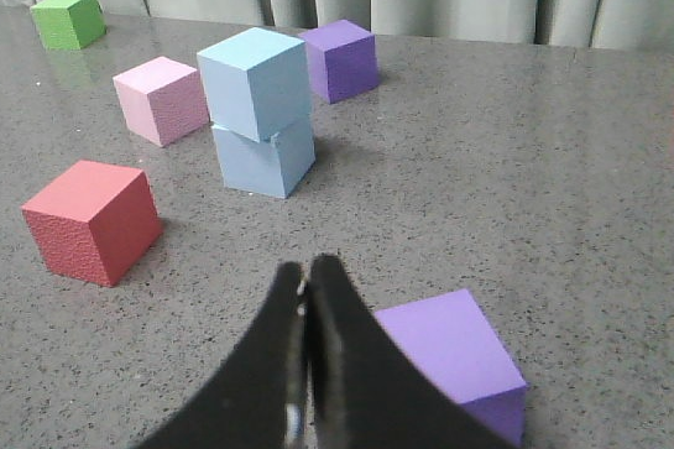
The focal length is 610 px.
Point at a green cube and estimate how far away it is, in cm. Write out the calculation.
Location: (67, 17)
Endpoints: (39, 30), (101, 10)
Size in pixels = √((101 - 39)² + (30 - 10)²) = 65 px
Actual size ≈ 8.7 cm
Distance = focal length · actual size / size in pixels = 610 · 8.7 / 65 = 81.6 cm
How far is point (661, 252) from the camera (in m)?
0.403
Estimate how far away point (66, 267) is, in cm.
44.5
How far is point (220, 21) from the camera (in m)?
0.874
